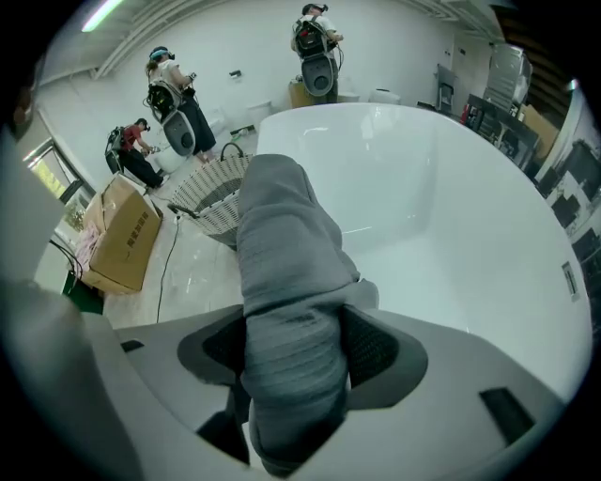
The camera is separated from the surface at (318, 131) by 36.4 cm.
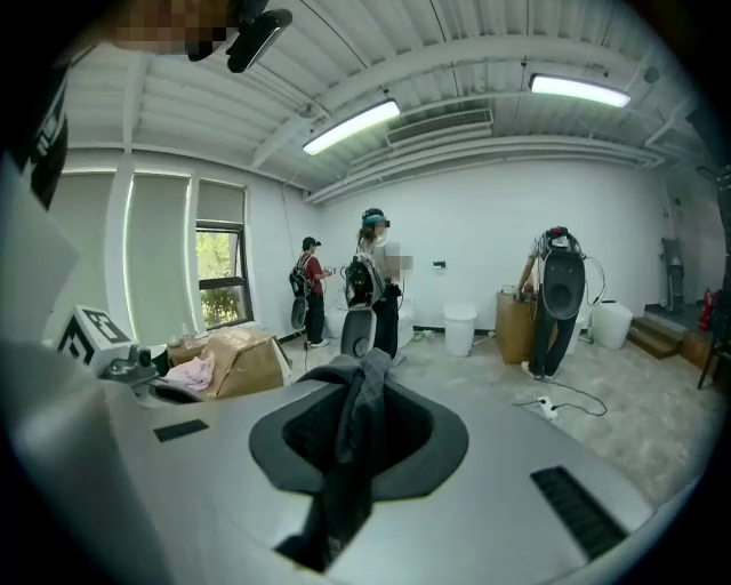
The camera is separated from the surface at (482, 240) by 204.1 cm.
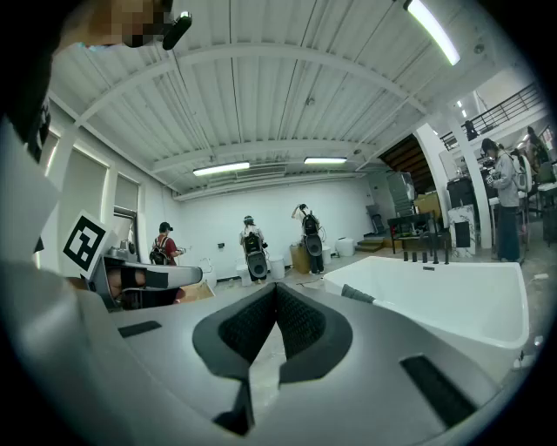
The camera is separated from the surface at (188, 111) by 126.3 cm.
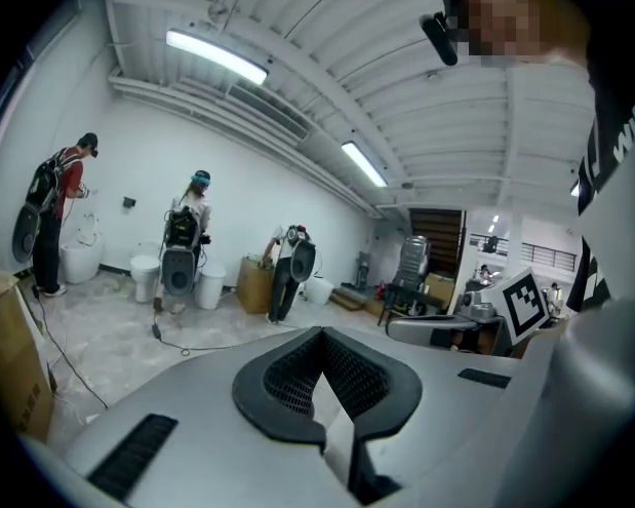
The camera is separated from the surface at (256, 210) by 252.7 cm.
